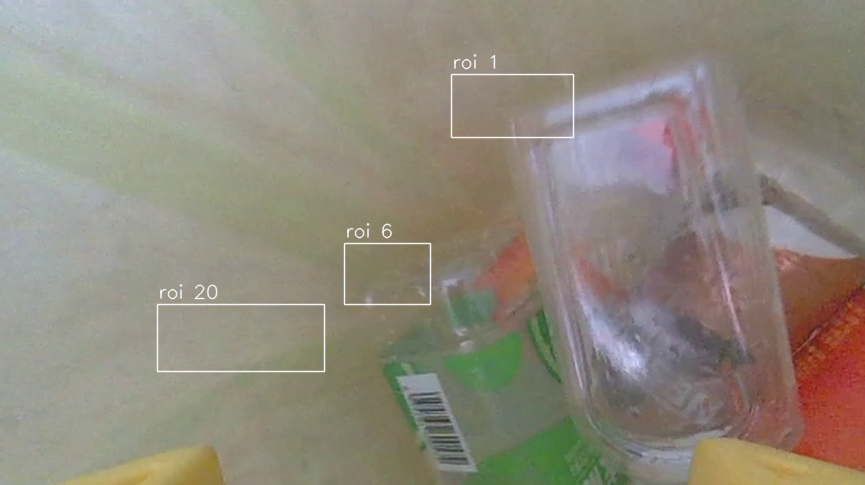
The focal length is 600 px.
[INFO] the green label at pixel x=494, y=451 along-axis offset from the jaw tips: 6 centimetres
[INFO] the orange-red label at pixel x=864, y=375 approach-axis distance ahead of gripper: 8 centimetres
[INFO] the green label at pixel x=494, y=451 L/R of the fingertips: Right
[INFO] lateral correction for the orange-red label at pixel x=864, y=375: Right
